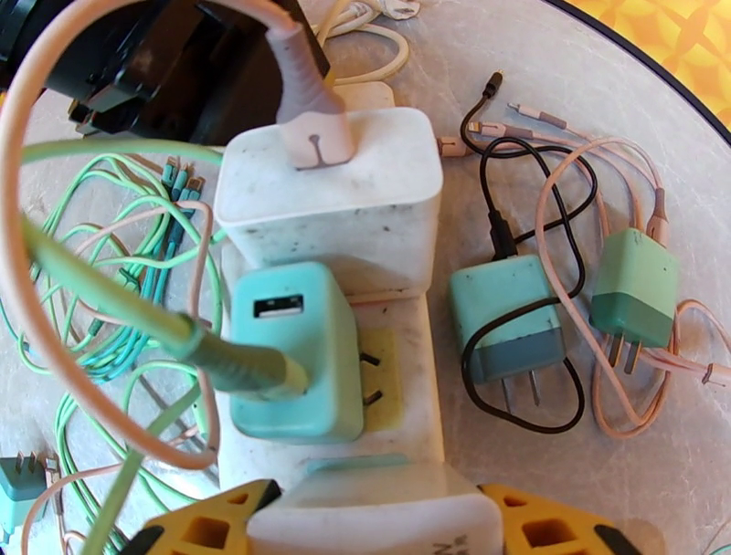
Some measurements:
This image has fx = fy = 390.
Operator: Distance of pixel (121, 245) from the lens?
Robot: I'd estimate 18.7 cm.
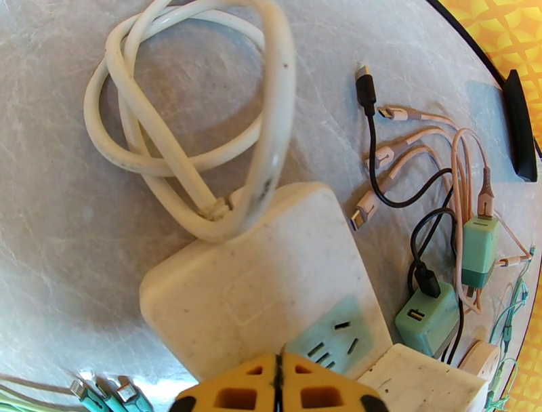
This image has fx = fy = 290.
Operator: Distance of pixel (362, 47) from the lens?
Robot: I'd estimate 14.4 cm.
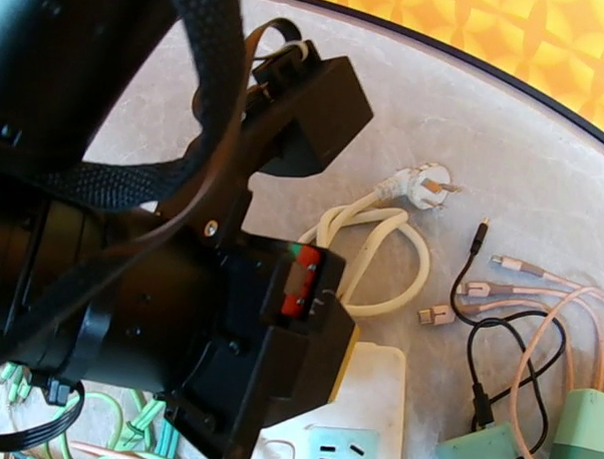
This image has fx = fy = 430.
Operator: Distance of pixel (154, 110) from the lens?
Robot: I'd estimate 37.5 cm.
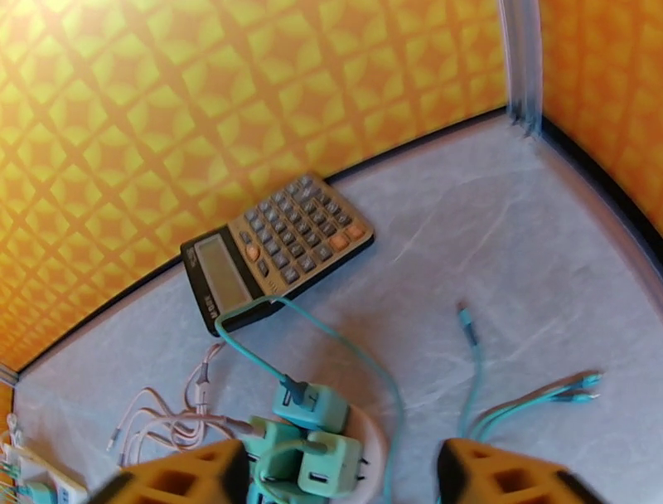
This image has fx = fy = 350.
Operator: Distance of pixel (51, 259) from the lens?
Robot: I'd estimate 37.3 cm.
